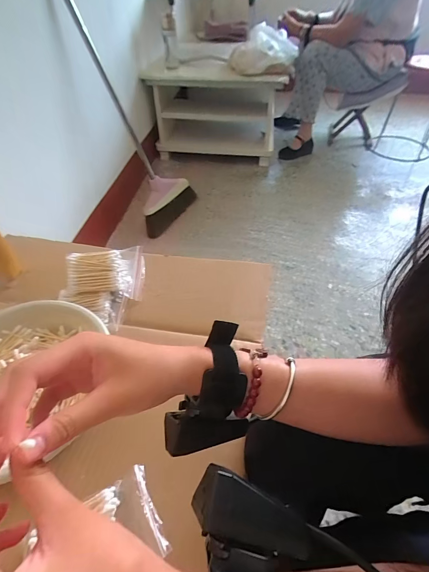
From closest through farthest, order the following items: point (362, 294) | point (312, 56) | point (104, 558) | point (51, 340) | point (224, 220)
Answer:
1. point (104, 558)
2. point (51, 340)
3. point (362, 294)
4. point (224, 220)
5. point (312, 56)

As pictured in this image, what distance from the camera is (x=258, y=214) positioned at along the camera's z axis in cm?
138.4

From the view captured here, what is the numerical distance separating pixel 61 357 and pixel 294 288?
0.96 m

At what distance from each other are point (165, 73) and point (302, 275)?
118.9 centimetres

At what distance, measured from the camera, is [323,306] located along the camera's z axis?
100.3cm

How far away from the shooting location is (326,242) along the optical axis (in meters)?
1.24

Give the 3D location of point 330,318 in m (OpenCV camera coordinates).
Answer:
(0.384, 0.107, 0.964)

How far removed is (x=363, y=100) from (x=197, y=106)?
3.041ft

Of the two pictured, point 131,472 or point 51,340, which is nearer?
point 131,472

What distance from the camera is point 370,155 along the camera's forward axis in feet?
6.01

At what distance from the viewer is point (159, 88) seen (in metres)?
1.46

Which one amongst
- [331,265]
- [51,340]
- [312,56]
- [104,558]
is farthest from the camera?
[312,56]

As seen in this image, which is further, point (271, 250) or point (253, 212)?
point (253, 212)

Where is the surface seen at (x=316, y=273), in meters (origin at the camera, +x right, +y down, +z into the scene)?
(0.392, -0.048, 1.115)

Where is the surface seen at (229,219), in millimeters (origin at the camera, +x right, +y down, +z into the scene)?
(72, -309, 1350)

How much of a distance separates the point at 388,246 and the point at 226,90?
3.578 ft

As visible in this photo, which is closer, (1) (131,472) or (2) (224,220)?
(1) (131,472)

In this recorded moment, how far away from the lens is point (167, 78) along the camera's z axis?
4.600 feet

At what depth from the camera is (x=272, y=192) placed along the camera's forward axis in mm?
1505

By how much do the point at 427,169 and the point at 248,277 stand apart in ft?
5.79

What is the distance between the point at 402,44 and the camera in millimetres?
1486

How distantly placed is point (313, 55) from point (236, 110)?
1.494 ft

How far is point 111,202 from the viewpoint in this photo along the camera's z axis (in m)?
1.37
